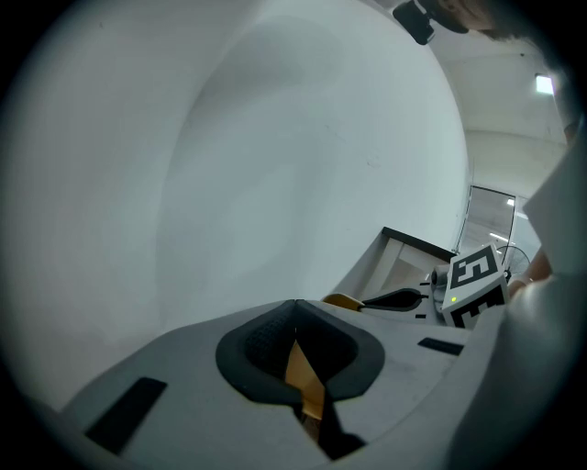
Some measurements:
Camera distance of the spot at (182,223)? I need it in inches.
The camera is 8.3 in from the spot at (182,223).
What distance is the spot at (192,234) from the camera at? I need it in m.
About 0.225 m from the camera.
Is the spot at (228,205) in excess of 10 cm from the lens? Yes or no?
Yes
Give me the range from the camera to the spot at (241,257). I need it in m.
Depth: 0.276 m.
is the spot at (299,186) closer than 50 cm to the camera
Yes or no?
Yes
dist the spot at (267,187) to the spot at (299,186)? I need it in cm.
Around 6.7 cm.
